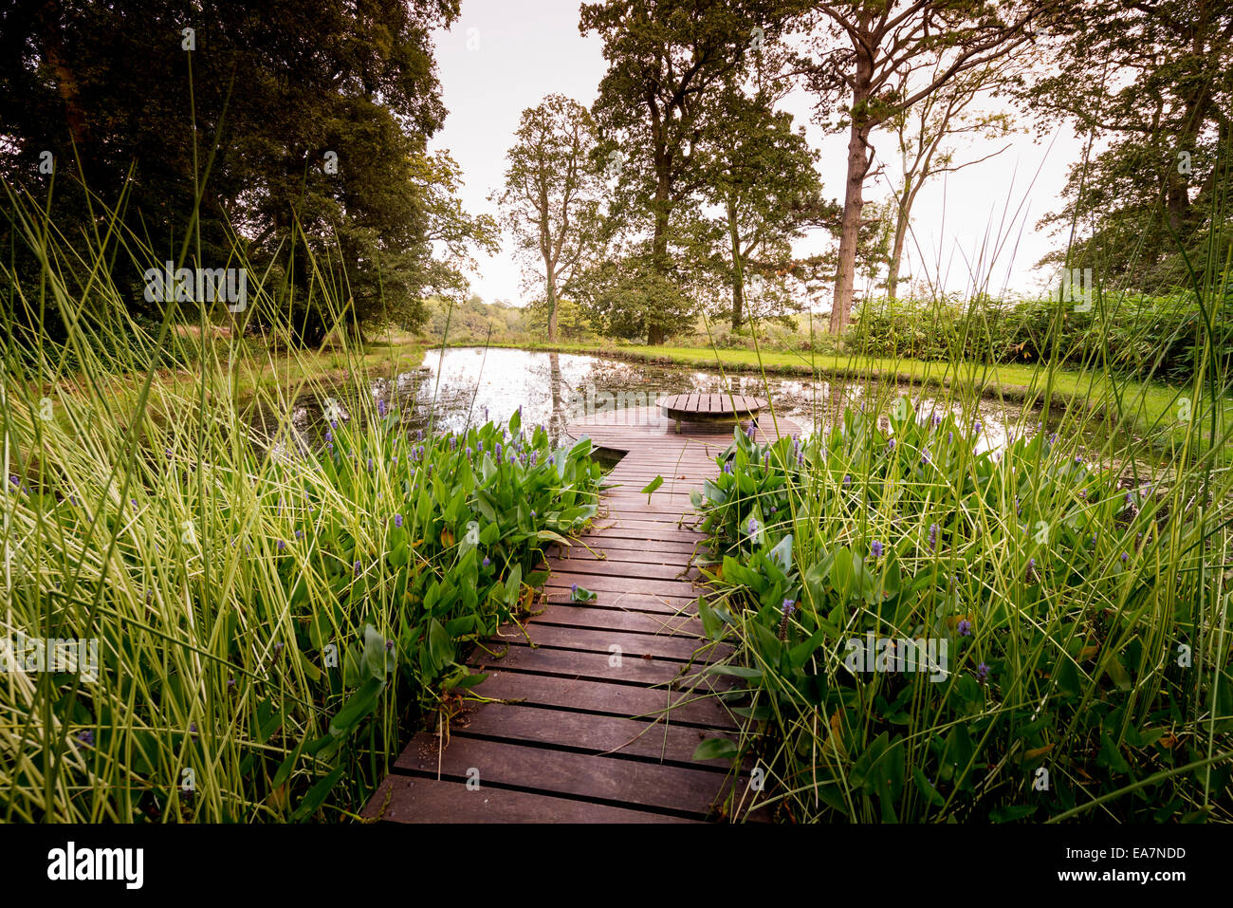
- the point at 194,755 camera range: 1.89 meters.
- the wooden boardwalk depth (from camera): 2.79 meters.
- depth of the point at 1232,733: 2.02 meters.
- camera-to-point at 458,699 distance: 2.59 meters.
